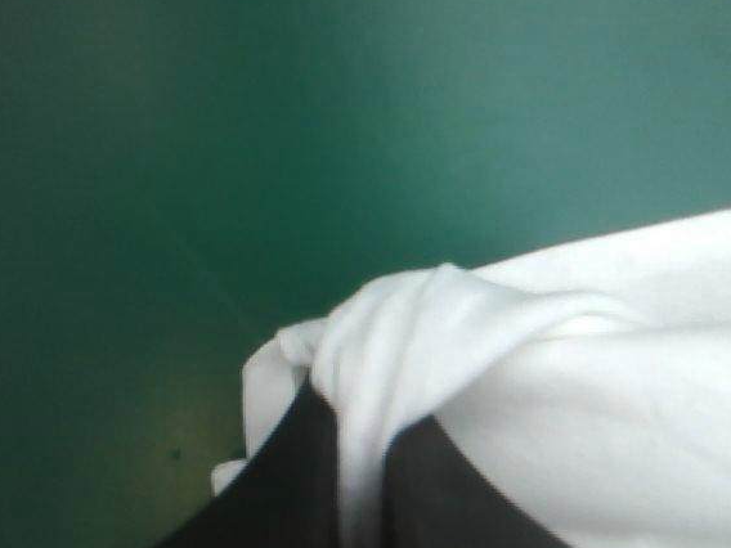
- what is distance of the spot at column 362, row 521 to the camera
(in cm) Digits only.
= 9.4
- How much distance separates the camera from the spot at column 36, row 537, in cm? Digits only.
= 17.7
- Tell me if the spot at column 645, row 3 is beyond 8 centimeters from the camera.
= yes
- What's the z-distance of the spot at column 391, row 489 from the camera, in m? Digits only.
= 0.079
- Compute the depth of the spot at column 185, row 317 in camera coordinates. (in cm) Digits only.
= 17.3
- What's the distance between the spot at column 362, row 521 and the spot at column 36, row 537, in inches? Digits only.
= 5.0
